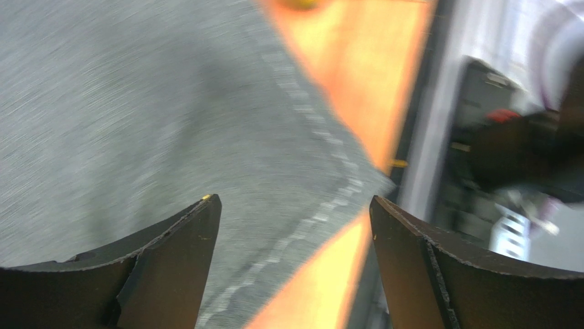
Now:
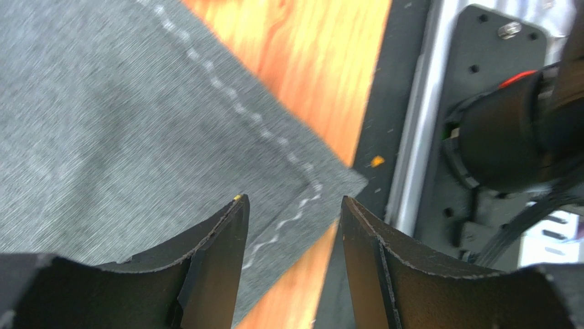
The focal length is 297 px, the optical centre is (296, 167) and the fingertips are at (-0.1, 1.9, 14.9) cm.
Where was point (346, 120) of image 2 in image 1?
[378, 129]
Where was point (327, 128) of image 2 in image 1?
[363, 133]
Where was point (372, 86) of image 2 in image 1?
[396, 105]
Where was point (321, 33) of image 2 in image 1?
[367, 58]
